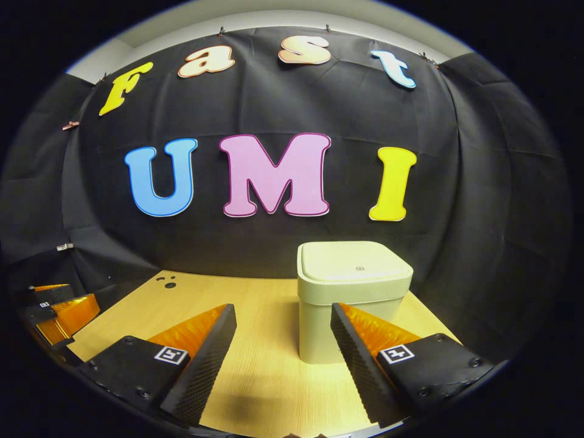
Question: Find which of point (125,191) and point (310,254) lies farther from the camera.
Answer: point (125,191)

Question: distance from point (395,264) to point (416,161)?
Answer: roughly 513 mm

Question: whats closer to the camera point (295,221) or point (395,264)
Answer: point (395,264)

Question: camera distance: point (344,260) less than point (416,161)? Answer yes or no.
Answer: yes

